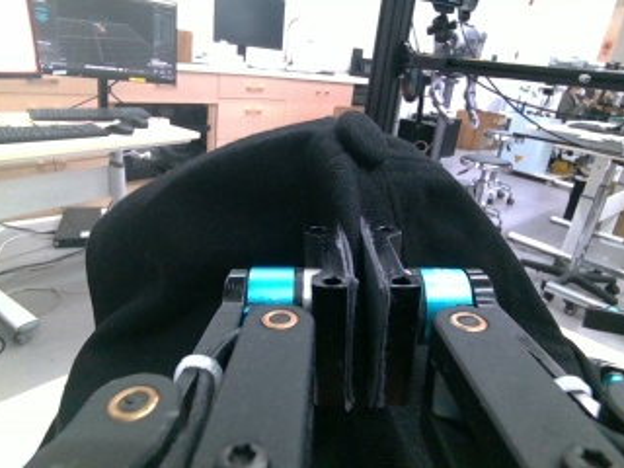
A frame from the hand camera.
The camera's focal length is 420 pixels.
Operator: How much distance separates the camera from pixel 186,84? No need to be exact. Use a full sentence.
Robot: Along the camera's viewing axis, pixel 186,84 is 2.7 metres out.
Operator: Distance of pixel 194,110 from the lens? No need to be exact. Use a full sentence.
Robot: Pixel 194,110 appears at a camera distance of 2.8 metres.
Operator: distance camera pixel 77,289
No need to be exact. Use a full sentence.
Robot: The depth of pixel 77,289 is 1.8 metres.
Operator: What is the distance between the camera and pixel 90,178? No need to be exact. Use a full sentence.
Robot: Relative to the camera, pixel 90,178 sits at a depth of 1.8 metres.
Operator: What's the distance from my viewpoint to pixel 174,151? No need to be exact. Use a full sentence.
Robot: From the viewpoint of this photo, pixel 174,151 is 2.7 metres away.
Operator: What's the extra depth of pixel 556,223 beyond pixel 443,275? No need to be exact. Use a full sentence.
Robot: The extra depth of pixel 556,223 over pixel 443,275 is 3.0 metres.
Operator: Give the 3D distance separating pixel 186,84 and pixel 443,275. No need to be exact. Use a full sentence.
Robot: The straight-line distance between pixel 186,84 and pixel 443,275 is 2.9 metres.
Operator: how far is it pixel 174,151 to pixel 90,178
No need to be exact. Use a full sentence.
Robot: Measured in 3D, the distance from pixel 174,151 to pixel 90,178 is 0.9 metres.
